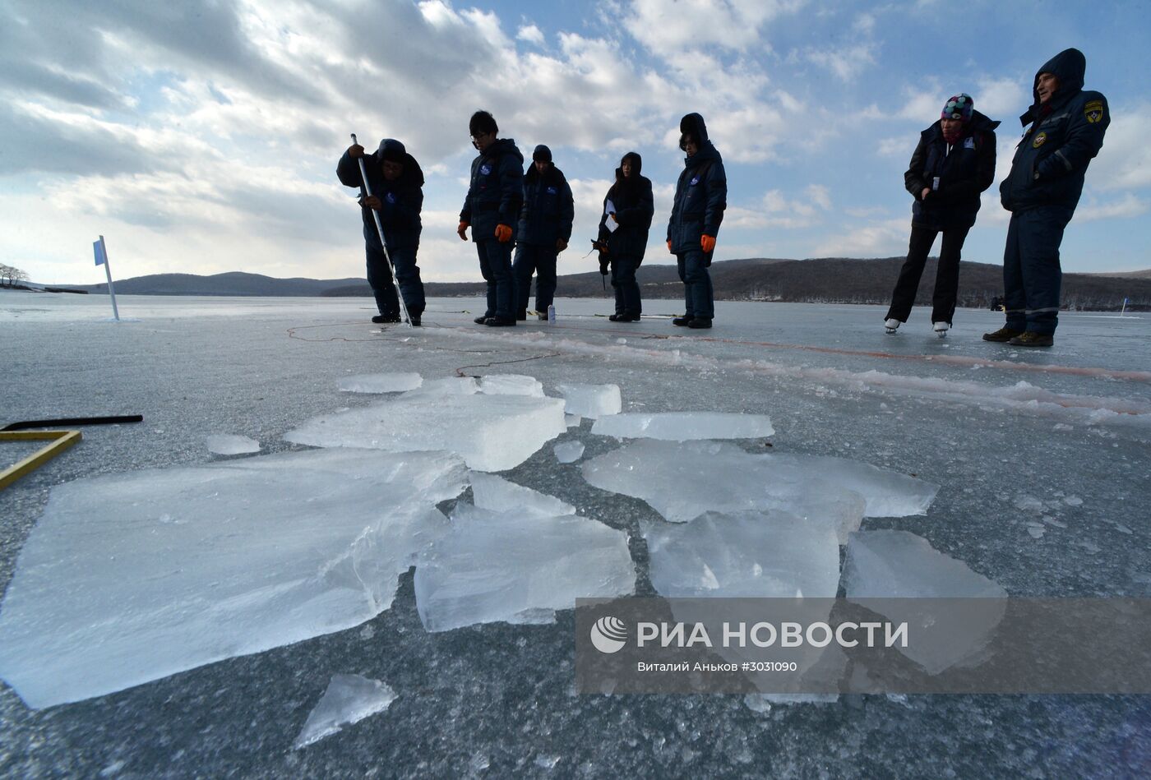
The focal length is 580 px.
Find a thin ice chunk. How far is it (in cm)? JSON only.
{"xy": [446, 426], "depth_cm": 161.5}
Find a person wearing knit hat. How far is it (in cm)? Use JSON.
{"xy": [944, 205], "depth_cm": 407.4}
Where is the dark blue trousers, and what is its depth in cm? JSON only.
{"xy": [1033, 268], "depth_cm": 345.3}
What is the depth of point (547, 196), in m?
5.495
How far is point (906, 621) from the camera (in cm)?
108.7
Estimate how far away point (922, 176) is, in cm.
404.5
